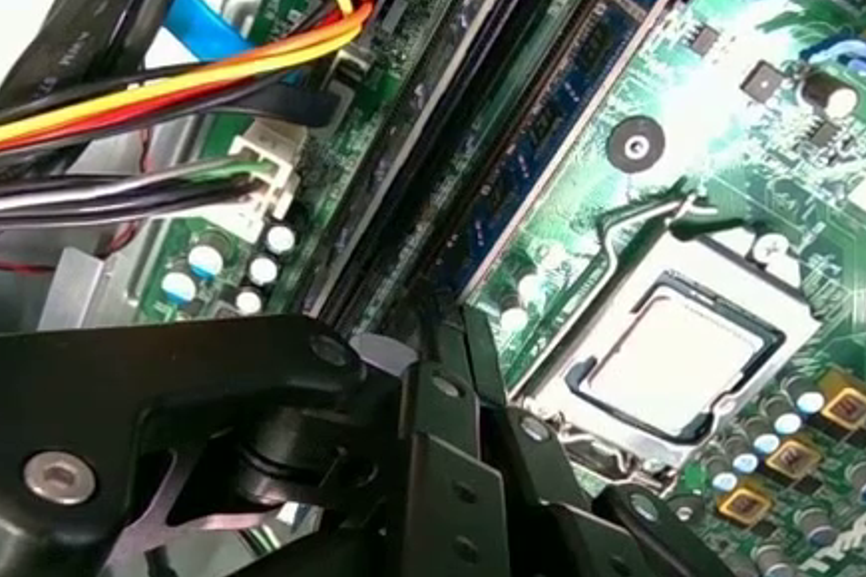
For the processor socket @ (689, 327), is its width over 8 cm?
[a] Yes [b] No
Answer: [b] No
